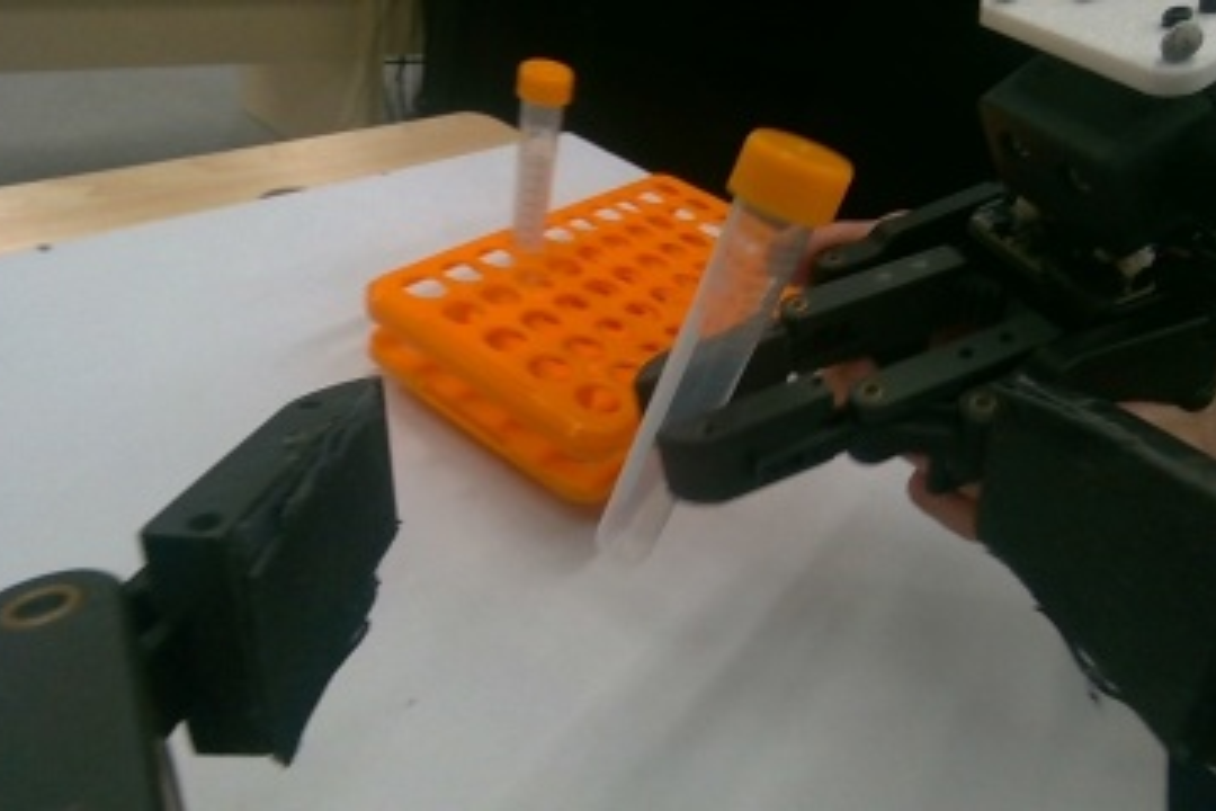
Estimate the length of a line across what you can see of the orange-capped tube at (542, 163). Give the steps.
Real size ~ 8.0 cm
Edge pixels: (540, 245), (546, 59)
Size in the image = sqrt((546 - 540)**2 + (245 - 59)**2) = 186 px
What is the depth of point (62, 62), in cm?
129.3
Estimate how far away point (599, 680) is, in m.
0.237
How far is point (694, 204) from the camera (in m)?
0.437
